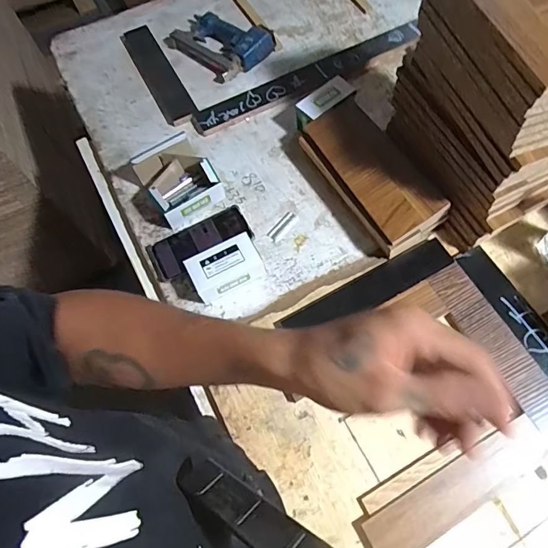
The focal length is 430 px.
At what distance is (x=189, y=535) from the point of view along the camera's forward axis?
0.958ft

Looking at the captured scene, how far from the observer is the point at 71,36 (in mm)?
967

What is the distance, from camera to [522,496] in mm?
557

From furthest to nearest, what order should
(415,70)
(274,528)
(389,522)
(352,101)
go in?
1. (352,101)
2. (415,70)
3. (389,522)
4. (274,528)

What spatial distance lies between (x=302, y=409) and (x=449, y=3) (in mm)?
602

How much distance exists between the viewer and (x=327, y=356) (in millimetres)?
249

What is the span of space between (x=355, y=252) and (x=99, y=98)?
60.2 cm

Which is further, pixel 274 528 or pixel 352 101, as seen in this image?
pixel 352 101

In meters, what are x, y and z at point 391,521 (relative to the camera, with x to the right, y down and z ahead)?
(0.153, 0.317, 0.554)

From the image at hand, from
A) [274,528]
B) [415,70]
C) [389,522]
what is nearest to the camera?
[274,528]

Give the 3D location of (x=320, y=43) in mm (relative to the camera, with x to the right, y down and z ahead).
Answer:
(106, -515, 941)

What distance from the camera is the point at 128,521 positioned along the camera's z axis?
257 mm

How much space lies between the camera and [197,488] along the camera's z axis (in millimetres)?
319

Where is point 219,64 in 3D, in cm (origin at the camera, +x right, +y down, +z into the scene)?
(-11.2, -44.3, 90.7)

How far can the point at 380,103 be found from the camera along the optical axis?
0.855 metres

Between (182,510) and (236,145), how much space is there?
2.206 feet

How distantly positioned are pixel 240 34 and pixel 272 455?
0.829 meters

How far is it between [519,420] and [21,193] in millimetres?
1191

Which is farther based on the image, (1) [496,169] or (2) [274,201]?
(2) [274,201]

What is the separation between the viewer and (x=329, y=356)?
9.74 inches

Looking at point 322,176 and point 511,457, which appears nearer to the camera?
point 511,457

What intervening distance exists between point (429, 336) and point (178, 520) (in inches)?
7.95

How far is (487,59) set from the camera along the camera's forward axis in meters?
0.520
